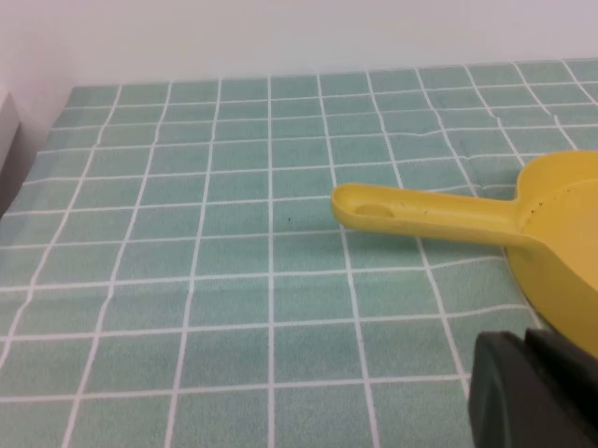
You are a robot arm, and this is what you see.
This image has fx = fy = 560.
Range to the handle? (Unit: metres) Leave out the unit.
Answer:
0.304
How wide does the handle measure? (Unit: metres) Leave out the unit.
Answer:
0.024
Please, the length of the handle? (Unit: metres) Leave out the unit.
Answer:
0.105
